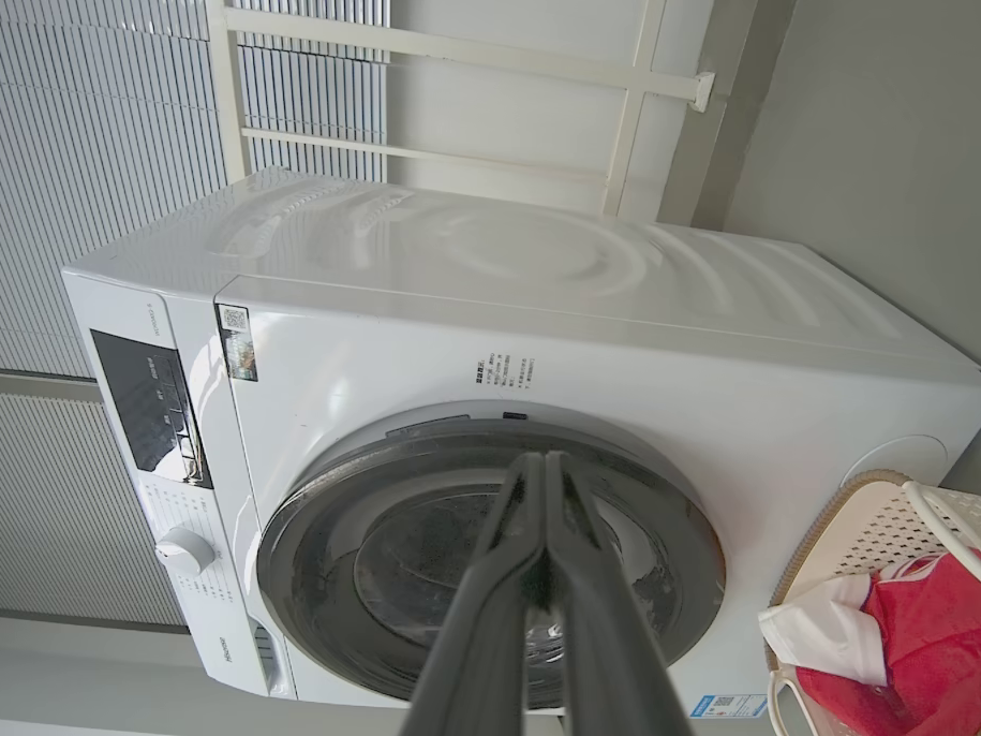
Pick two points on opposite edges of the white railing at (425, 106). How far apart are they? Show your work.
Actual size: about 103.4 cm
Endpoints: (218, 106), (707, 106)
Apparent size = 707 - 218 = 489 px
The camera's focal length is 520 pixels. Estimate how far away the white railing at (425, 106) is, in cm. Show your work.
Depth = focal length * actual size / apparent size = 520 * 103.4 / 489 = 110.0 cm
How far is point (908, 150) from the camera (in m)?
0.623
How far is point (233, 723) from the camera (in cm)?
167.7
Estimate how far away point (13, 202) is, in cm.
121.7
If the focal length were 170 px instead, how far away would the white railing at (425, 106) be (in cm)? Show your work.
Depth = focal length * actual size / apparent size = 170 * 103.4 / 489 = 35.9 cm
